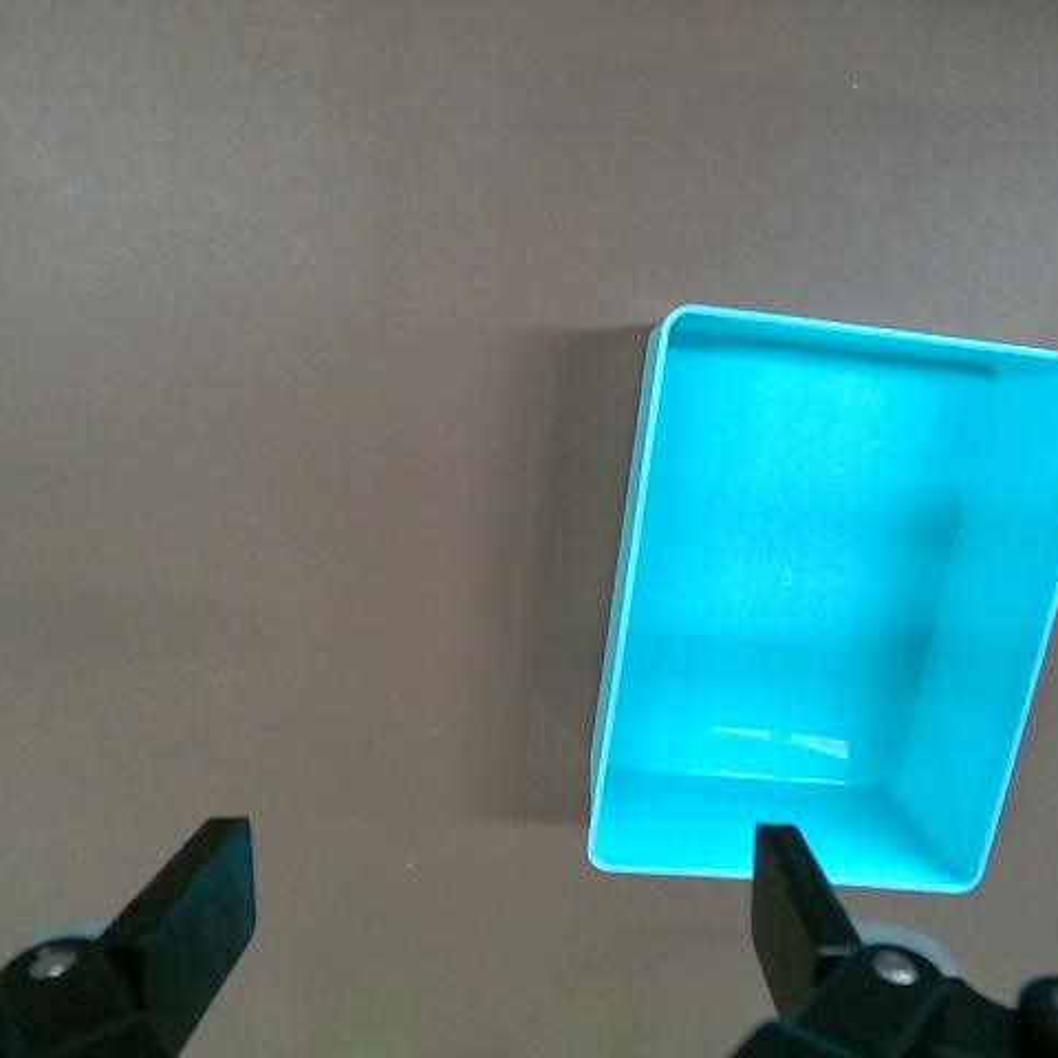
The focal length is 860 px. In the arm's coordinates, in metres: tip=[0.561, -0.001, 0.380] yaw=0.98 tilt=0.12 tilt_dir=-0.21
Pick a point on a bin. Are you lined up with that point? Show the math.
Bin: at (825, 574)
Going straight down, the gripper lands at: (517, 493)
Gap right in the picture ≈ 0.199 m
Gap up in the picture ≈ -0.057 m
Picture right, in the arm's axes = (cos(yaw), sin(yaw)) = (cos(0.98), sin(0.98)) = (0.557, 0.830)
Picture up, in the arm's axes = (-sin(yaw), cos(yaw)) = (-0.830, 0.557)
Move = gap right × picture right + gap up × picture up = 0.199 × (0.557, 0.830) + (-0.057) × (-0.830, 0.557) = (0.158, 0.133) m
Goal = tip + move = (0.561, -0.001) + (0.158, 0.133) = (0.719, 0.132) m
Length of the move = √(0.158² + 0.133²) = 0.207 m
Lined up (within 0.02 m)? 0.207 ≥ 0.02, so no
